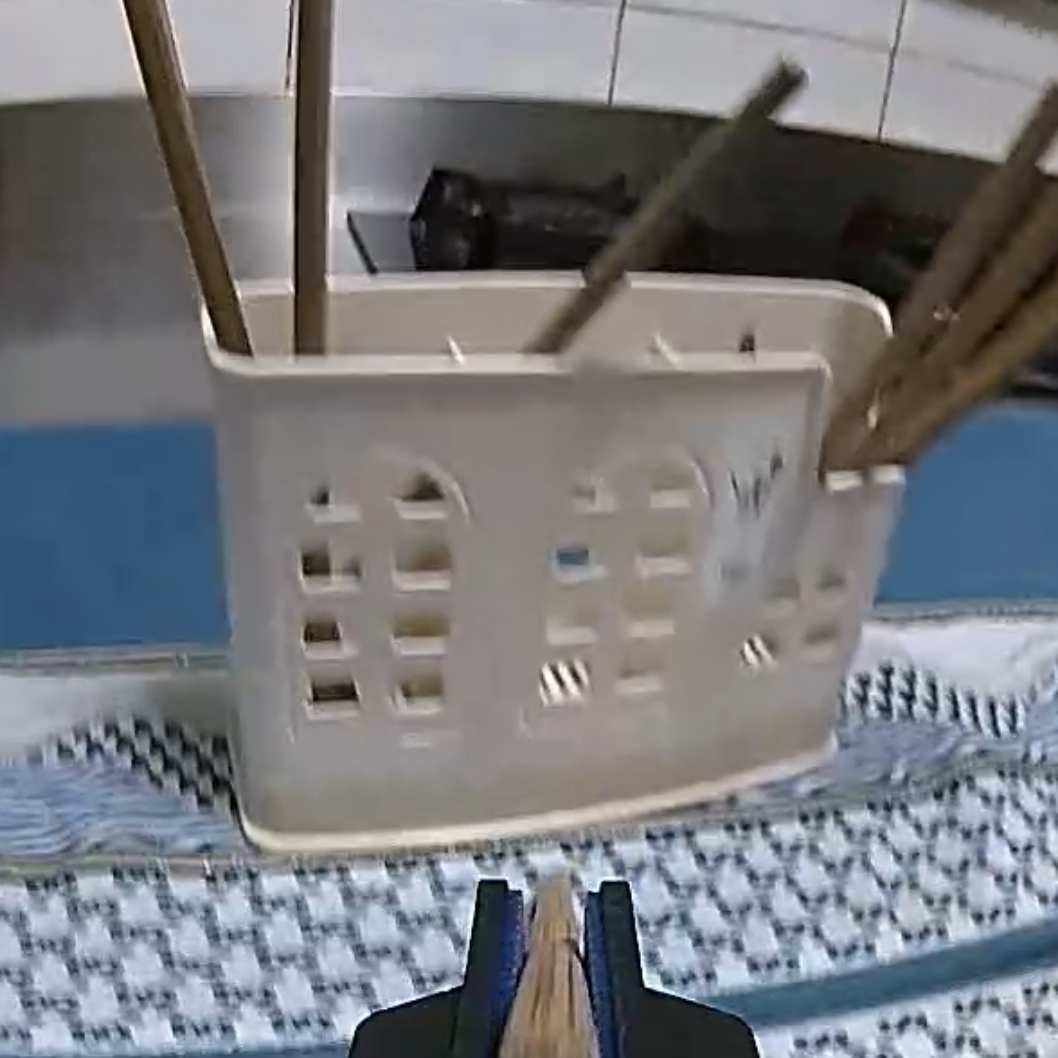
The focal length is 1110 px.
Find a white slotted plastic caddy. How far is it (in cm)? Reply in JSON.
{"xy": [520, 587], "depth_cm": 27.3}
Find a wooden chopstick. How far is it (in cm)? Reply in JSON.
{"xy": [150, 18], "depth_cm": 18.6}
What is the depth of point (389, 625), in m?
0.269
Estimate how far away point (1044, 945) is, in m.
0.301
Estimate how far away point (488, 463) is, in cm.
24.9
